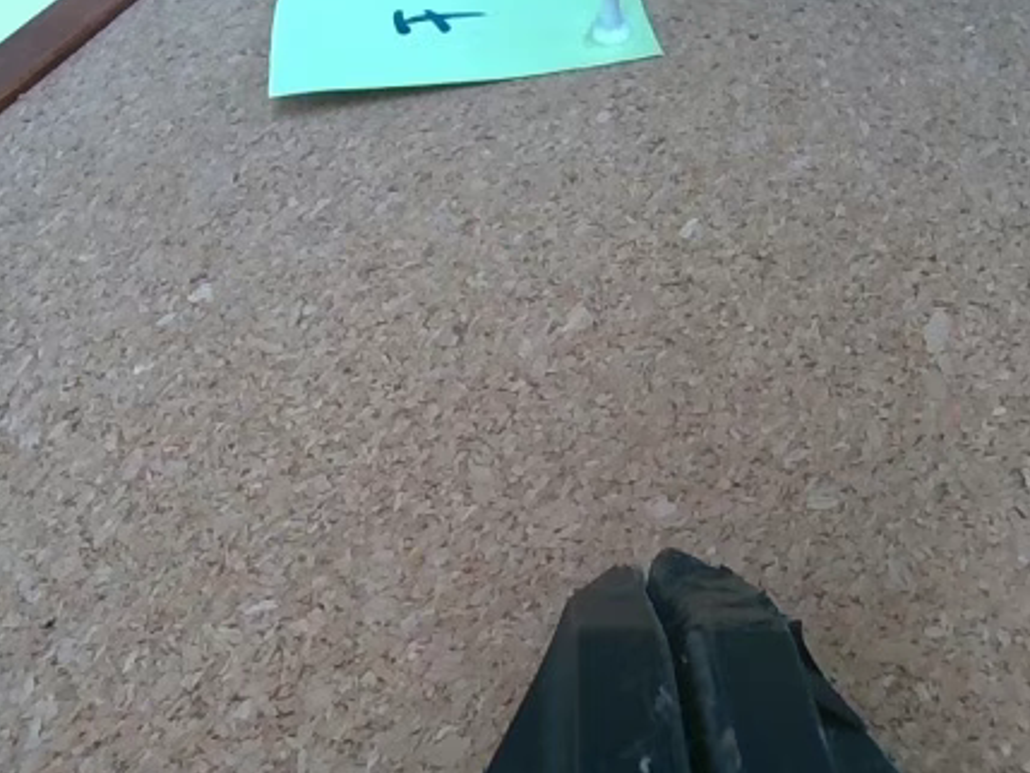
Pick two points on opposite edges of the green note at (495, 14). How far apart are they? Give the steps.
Real size ~ 7.7 cm
Edge pixels: (274, 33), (640, 3)
Size in the image = sqrt((640 - 274)**2 + (33 - 3)**2) = 367 px
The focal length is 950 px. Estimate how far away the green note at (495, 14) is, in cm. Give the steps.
Depth = focal length * real size / size in the image = 950 * 7.7 / 367 = 19.9 cm
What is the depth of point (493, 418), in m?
0.13
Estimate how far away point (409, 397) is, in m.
0.13
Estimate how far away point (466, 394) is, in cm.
13.1
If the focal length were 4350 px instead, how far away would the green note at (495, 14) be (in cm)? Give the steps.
Depth = focal length * real size / size in the image = 4350 * 7.7 / 367 = 91.3 cm
